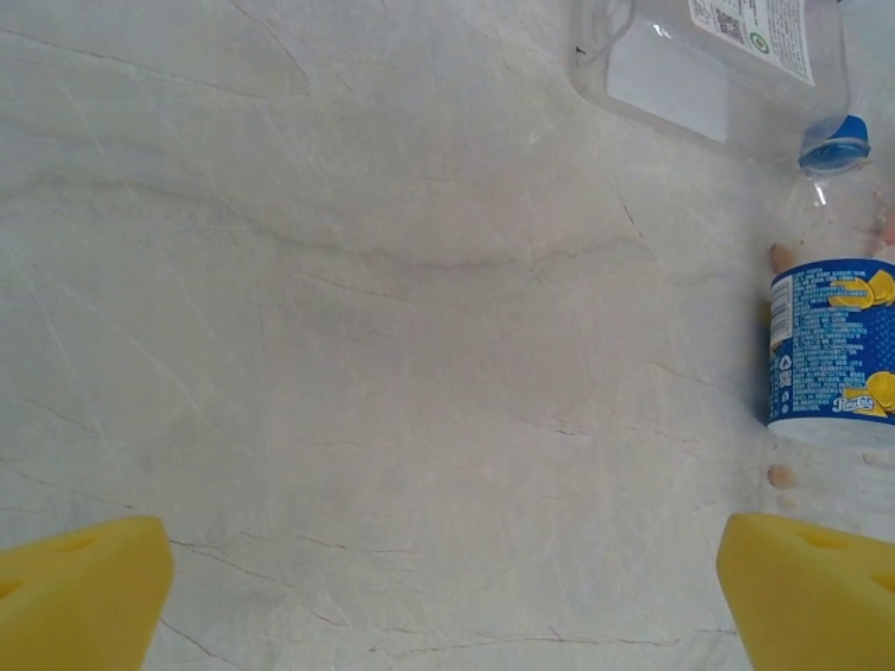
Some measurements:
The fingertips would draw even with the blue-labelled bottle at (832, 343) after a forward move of 15.5 cm.
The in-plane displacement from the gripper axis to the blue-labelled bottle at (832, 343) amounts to 18.1 cm right and 4.0 cm down.
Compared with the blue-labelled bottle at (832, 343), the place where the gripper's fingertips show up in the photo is lower.
